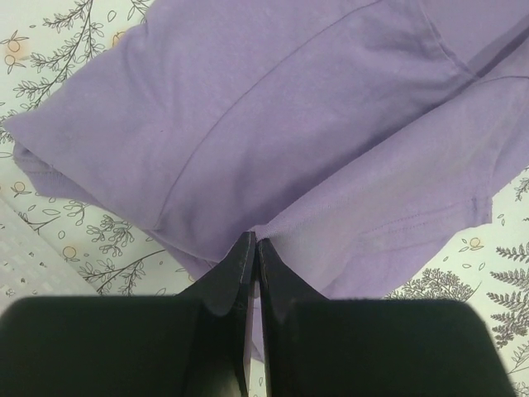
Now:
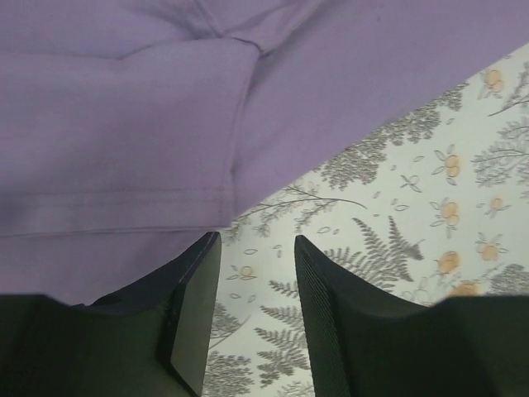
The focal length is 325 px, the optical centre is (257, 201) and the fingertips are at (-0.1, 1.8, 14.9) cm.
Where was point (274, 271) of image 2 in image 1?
[500, 239]
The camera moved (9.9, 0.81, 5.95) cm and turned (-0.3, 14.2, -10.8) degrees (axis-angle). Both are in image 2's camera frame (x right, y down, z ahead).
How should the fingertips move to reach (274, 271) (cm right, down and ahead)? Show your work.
In image 1: (500, 239)
Lens distortion: small
Without the rotation = (500, 239) rotated by (0.3, -14.2, 10.8) degrees = (383, 265)
Shift in x = 383 - 274 = 109 px
Pixels from centre = 383 - 257 = 126 px
Depth = (focal length * move right - pixels from centre * move ahead) / shift = (325 * 9.9 - 126 * 5.95) / 109 = (3217.5 - 749.7) / 109 = 2467.8 / 109 = 22.6 cm
Right of the camera = (x - centre x) * depth / focal length = (274 - 257) * 22.6 / 325 = 1.2 cm
Down from the camera = (y - centre y) * depth / focal length = (271 - 201) * 22.6 / 325 = 4.9 cm
Offset = (right, down, depth) - fingertips = (1.2, 4.9, 22.6) - (-0.1, 1.8, 14.9) = (1.3, 3.1, 7.7) cm
Is that point where the fingertips would close? no
